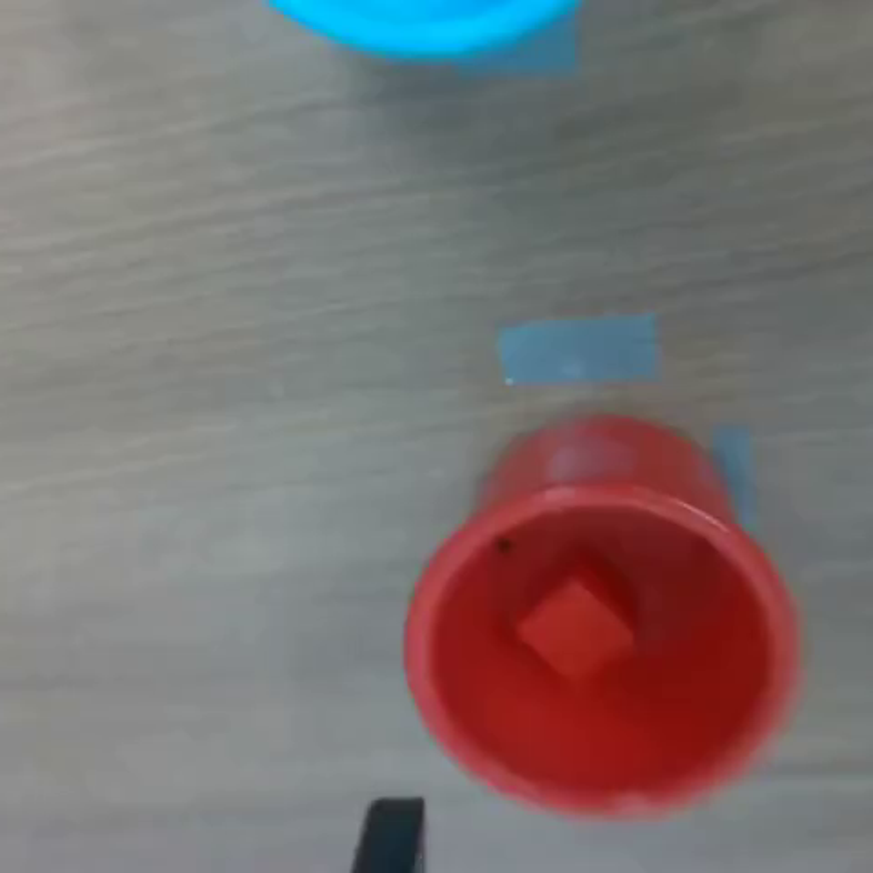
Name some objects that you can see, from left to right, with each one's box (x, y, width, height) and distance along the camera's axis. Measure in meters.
- red cup: [406, 415, 391, 402]; 0.312 m
- blue tape: [498, 315, 160, 71]; 0.311 m
- red cube: [517, 562, 118, 120]; 0.312 m
- blue tape: [711, 426, 47, 107]; 0.321 m

